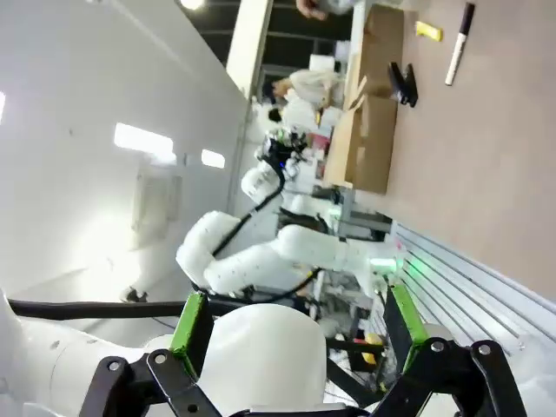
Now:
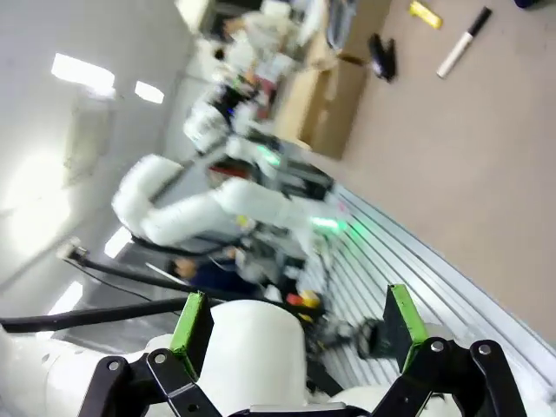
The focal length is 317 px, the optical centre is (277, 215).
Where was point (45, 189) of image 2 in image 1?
[114, 251]
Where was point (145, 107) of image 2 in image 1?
[209, 172]
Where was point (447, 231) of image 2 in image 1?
[471, 231]
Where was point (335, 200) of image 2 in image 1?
[393, 239]
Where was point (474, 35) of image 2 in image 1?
[466, 33]
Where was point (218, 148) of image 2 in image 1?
[273, 200]
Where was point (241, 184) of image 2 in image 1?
[295, 229]
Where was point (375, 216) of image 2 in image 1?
[426, 246]
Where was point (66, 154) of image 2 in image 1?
[133, 217]
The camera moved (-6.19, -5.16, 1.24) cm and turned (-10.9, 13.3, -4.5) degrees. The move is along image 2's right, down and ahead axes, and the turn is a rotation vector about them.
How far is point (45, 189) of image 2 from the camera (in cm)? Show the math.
In image 1: (114, 251)
Lens distortion: too large to triangulate
Depth by eye ≈ 216.8 cm
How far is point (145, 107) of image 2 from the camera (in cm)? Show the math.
In image 1: (209, 172)
Lens distortion: too large to triangulate
Depth by eye ≈ 413.6 cm
